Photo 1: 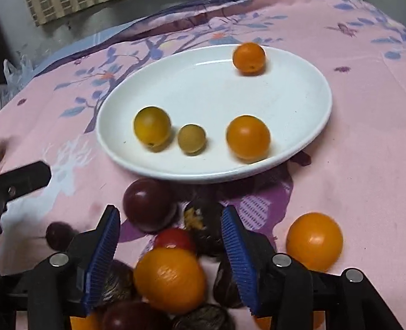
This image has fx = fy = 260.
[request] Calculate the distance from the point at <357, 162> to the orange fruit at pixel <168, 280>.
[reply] approx. 18.3 centimeters
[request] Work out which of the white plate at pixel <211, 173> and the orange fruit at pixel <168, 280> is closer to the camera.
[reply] the orange fruit
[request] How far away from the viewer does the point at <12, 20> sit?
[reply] approx. 106.2 centimeters
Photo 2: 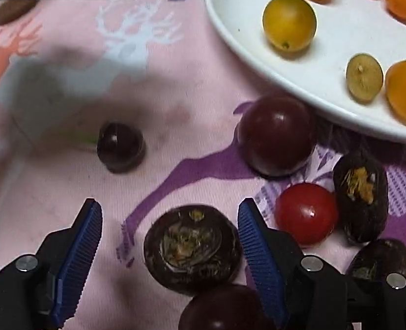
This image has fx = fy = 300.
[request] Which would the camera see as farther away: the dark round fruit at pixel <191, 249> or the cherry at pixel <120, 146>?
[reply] the cherry
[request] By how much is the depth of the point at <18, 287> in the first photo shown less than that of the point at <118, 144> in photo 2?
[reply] 9.0 centimeters
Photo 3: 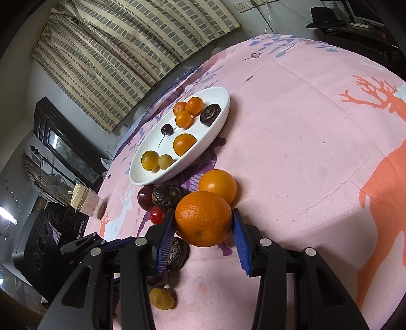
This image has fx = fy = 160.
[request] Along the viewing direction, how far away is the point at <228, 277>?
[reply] approx. 10.7 centimeters
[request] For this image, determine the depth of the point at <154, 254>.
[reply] approx. 7.1 centimeters
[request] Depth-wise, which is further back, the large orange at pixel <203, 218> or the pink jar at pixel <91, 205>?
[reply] the pink jar
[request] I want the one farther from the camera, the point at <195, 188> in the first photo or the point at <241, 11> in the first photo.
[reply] the point at <241, 11> in the first photo
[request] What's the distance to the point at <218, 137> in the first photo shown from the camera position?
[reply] approx. 25.1 centimeters
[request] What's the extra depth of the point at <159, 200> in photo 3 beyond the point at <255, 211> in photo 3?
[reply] approx. 4.5 centimeters
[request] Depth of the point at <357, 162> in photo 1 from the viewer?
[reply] approx. 19.9 centimeters
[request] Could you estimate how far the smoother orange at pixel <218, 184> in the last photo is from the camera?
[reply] approx. 13.9 centimeters
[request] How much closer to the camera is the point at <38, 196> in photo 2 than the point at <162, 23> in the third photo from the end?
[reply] 38.0 centimeters
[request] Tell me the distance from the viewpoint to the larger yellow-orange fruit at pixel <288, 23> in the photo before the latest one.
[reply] approx. 17.2 centimeters
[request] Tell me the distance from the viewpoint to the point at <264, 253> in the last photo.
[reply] approx. 7.0 centimeters
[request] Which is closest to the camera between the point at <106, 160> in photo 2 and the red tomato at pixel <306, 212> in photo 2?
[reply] the red tomato at pixel <306, 212> in photo 2
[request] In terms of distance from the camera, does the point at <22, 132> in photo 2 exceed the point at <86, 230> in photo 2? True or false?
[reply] true
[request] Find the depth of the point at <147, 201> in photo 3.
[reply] approx. 21.3 centimeters
